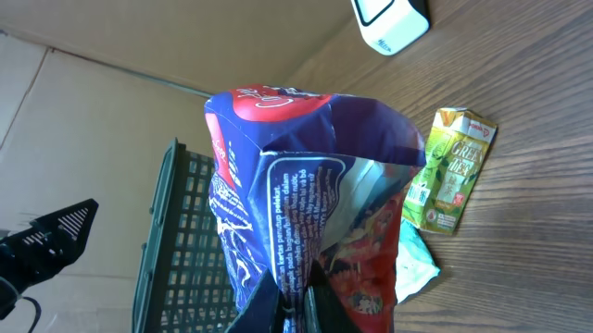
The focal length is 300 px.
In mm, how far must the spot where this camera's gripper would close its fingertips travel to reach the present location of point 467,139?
286

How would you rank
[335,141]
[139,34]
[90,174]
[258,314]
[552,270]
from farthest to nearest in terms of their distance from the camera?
[90,174] → [139,34] → [552,270] → [335,141] → [258,314]

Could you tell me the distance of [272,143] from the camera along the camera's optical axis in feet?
0.25

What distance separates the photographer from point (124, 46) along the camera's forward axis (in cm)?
88.6

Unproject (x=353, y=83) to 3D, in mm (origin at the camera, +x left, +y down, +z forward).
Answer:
(-114, -157, 577)

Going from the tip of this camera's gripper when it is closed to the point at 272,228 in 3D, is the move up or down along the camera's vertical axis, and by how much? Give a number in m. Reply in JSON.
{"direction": "up", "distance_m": 0.019}

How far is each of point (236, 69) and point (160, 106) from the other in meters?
0.34

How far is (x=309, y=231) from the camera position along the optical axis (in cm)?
7.8

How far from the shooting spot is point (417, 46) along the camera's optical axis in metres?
0.45

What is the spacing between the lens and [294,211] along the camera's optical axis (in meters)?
0.08

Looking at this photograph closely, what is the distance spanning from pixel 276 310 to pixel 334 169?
0.04 metres

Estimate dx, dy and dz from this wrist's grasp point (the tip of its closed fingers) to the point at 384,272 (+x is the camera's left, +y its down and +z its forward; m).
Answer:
(-0.034, 0.005, 0.016)

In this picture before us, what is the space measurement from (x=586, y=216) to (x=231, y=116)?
311mm

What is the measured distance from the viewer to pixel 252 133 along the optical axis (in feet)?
0.27

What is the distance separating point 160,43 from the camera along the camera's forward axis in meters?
0.85

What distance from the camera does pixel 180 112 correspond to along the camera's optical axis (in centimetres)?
109.4

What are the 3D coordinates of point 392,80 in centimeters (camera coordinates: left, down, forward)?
(-15.9, -13.6, 48.5)

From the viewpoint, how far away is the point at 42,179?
33.51 inches

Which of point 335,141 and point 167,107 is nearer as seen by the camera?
point 335,141

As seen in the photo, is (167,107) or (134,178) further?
(167,107)

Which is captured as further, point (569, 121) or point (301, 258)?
point (569, 121)

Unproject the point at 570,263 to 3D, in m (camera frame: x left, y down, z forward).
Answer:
(-0.233, 0.083, 0.251)

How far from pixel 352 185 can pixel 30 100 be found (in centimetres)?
114.0

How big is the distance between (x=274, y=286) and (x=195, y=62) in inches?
37.48

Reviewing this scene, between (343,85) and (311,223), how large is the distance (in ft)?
1.86

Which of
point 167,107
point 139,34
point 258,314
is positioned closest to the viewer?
point 258,314

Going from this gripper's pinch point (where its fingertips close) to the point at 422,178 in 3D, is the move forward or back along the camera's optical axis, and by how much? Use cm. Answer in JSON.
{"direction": "forward", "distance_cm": 22.5}
